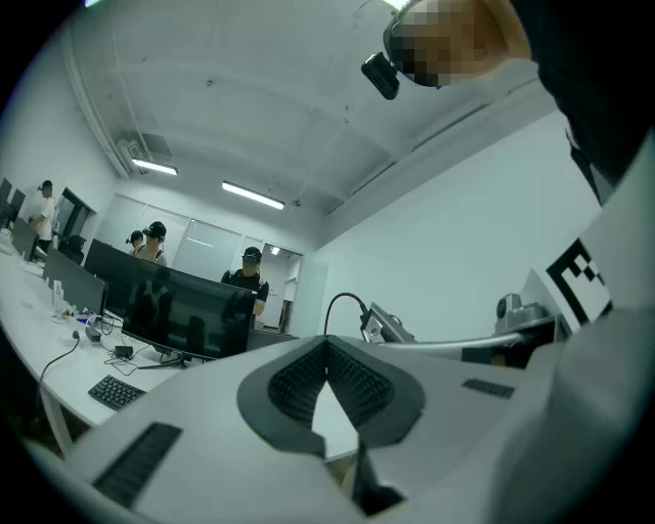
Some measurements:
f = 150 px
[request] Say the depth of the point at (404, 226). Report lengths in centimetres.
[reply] 147.4 cm
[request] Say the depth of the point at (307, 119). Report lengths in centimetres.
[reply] 174.9 cm
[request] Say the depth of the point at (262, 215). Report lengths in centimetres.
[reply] 315.8 cm
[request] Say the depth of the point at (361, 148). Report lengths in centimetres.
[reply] 209.3 cm
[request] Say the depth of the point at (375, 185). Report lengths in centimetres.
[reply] 248.5 cm
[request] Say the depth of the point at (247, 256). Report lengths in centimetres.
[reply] 120.3 cm
